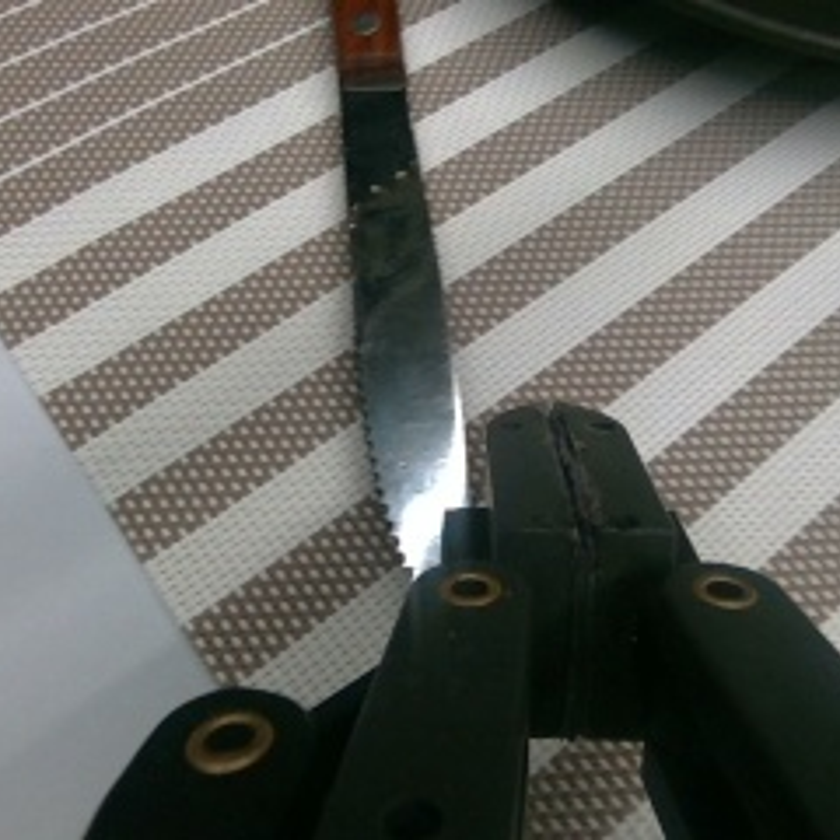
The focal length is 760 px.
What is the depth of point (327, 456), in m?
0.118
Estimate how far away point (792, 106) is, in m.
0.153
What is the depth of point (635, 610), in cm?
7.7
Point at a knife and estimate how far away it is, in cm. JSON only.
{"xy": [407, 351], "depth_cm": 12.2}
